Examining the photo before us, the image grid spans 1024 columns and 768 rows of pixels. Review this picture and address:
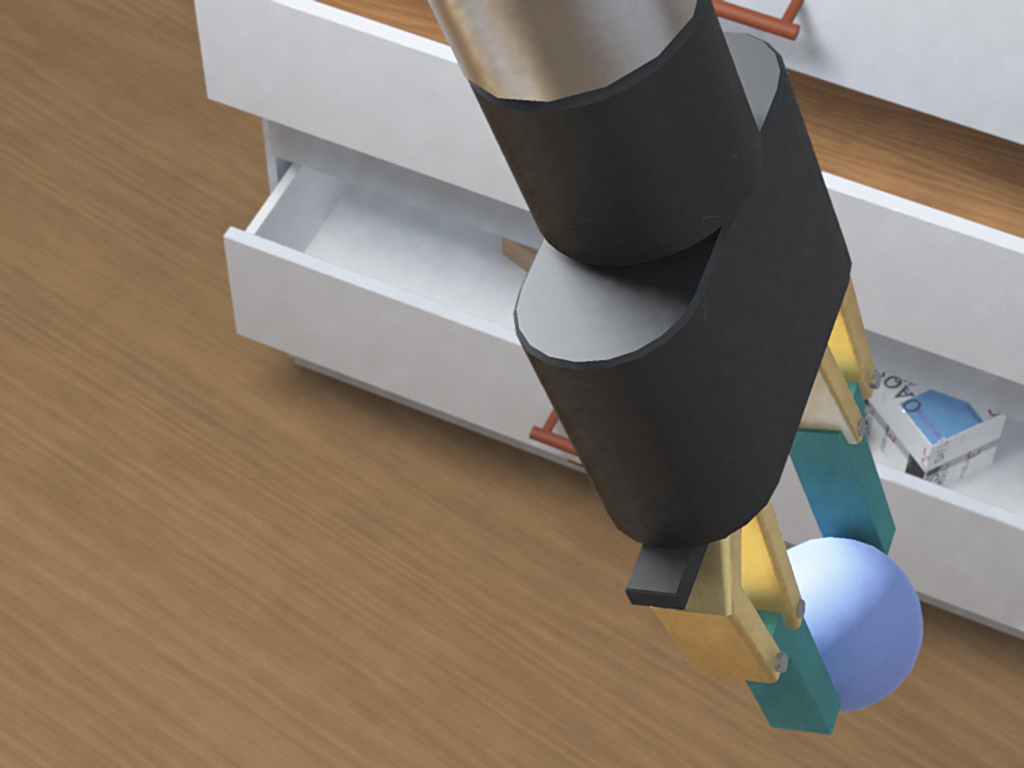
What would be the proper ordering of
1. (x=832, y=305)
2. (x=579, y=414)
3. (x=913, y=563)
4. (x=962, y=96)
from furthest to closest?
(x=913, y=563) > (x=962, y=96) > (x=832, y=305) > (x=579, y=414)

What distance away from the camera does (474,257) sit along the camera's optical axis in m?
2.012

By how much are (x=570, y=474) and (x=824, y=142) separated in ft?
1.531

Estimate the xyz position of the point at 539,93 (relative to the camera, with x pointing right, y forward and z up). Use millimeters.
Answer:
(5, 430, 54)

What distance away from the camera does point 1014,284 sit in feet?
4.963

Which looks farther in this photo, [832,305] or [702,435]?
[832,305]

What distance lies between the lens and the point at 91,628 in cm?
196.0

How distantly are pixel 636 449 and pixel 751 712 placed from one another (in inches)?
58.25

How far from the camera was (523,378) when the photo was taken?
1826 millimetres

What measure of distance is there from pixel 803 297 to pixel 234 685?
1.480 metres

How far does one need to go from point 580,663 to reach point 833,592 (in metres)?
1.385

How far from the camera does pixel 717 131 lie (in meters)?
0.449

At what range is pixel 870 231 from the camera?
5.034ft

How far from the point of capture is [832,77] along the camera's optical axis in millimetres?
1556

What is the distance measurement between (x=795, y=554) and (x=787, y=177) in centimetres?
12.8

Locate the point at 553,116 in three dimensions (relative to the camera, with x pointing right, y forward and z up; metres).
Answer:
(0.008, 0.434, 0.050)

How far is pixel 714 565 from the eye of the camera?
50.3 cm

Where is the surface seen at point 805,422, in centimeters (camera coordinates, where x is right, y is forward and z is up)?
(7.2, 56.6, -0.9)

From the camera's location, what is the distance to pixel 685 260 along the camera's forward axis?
1.515 ft

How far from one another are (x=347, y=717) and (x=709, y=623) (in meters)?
1.429

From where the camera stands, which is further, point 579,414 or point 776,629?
point 776,629

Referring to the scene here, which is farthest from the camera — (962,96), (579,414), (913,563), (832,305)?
(913,563)
